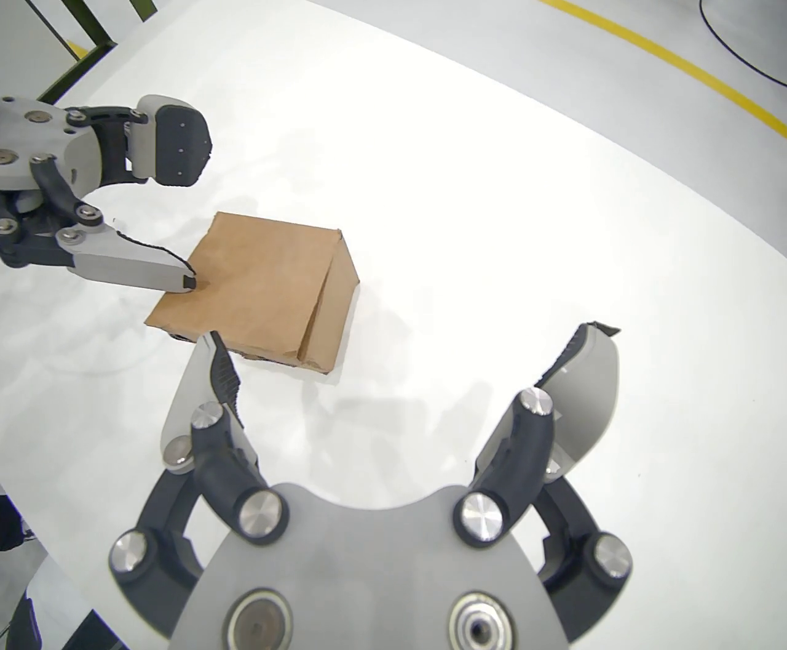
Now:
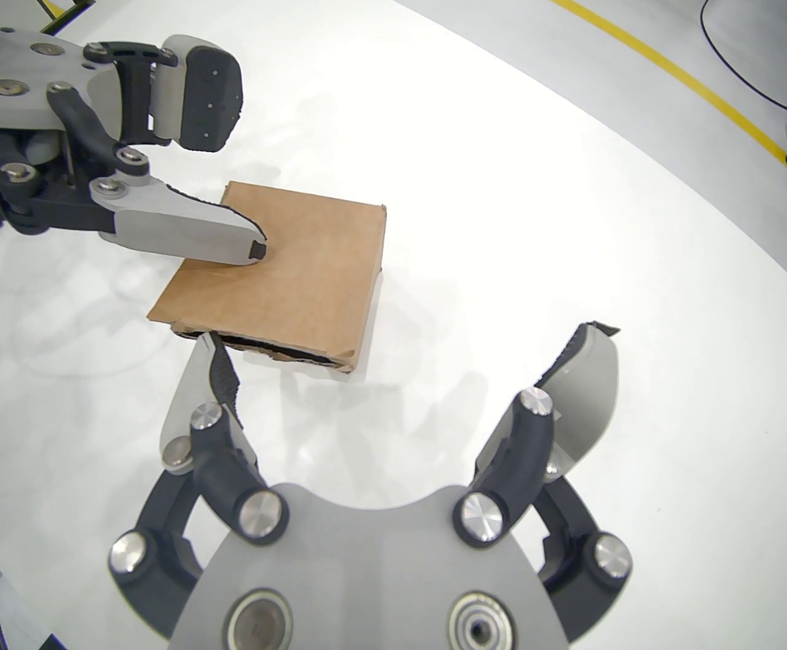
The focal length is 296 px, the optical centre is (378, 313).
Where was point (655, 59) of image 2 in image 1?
[656, 51]
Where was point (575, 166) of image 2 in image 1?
[544, 161]
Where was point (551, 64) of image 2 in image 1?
[549, 66]
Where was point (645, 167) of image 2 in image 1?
[614, 157]
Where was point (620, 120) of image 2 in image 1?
[623, 115]
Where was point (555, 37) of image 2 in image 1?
[553, 39]
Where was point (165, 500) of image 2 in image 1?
on the gripper
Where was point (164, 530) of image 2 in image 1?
on the gripper
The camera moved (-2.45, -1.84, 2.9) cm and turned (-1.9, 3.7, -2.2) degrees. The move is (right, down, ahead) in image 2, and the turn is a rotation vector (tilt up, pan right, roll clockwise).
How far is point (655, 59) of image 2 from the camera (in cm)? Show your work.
Same point in image 1: (656, 51)
Lens distortion: too large to triangulate
Estimated depth ≈ 108.0 cm
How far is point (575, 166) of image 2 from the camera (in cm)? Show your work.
Same point in image 1: (544, 161)
Lens distortion: too large to triangulate
Estimated depth ≈ 23.8 cm
